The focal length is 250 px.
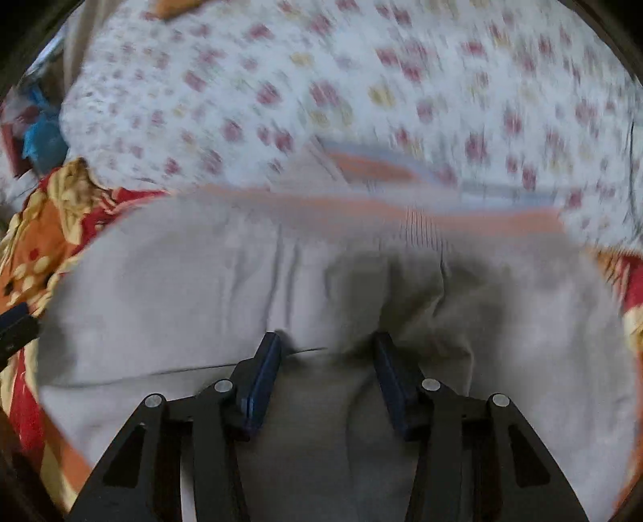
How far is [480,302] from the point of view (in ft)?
0.357

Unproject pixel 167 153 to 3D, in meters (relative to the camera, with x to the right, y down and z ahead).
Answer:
(-0.214, -0.164, 0.255)

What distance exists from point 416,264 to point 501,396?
82 millimetres

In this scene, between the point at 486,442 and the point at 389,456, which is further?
the point at 389,456

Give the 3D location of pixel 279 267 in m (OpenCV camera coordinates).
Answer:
(-0.024, -0.004, 0.130)

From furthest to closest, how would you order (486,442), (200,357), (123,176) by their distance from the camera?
(123,176), (200,357), (486,442)

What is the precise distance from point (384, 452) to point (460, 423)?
35 millimetres

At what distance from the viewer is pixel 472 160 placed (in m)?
0.184

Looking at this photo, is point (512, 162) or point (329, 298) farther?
point (512, 162)

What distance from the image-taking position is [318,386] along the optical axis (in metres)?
0.097

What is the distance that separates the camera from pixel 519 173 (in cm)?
17.2

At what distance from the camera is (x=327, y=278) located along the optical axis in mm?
124

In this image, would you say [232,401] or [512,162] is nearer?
[232,401]

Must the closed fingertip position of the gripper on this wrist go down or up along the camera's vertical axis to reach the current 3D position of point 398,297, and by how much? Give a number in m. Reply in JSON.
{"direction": "up", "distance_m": 0.025}

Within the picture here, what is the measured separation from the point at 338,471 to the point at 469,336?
0.083 meters

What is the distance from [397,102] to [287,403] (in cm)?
24.3

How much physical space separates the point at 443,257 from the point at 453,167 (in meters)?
0.120

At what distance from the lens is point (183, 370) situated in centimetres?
10.6

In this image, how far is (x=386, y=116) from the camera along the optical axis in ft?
0.617

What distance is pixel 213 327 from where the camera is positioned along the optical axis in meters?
0.118

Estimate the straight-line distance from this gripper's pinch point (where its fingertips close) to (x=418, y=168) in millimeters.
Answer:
167

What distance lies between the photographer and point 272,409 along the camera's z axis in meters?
0.088

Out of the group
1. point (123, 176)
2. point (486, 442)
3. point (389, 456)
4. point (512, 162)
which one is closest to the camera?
point (486, 442)

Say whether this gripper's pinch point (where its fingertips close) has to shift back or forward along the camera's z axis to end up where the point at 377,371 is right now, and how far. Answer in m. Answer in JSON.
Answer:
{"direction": "back", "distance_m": 0.030}

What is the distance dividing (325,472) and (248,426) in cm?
3.5

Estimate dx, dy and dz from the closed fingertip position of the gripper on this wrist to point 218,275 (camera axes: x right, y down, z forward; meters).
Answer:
(-0.062, -0.036, 0.002)

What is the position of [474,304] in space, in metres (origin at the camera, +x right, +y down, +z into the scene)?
(0.075, 0.015, 0.109)
